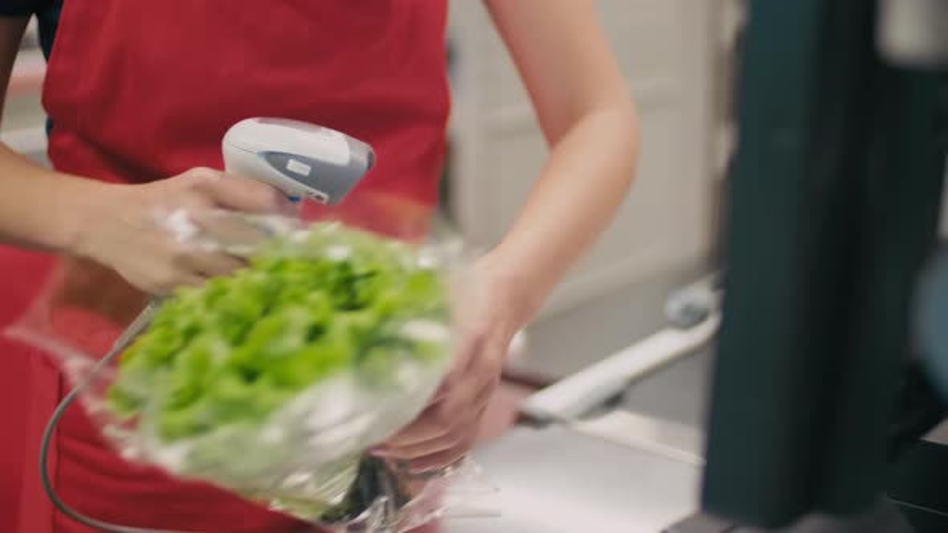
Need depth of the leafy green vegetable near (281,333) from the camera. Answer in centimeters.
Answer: 101 cm.
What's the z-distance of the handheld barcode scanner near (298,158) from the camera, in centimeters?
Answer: 119 cm.
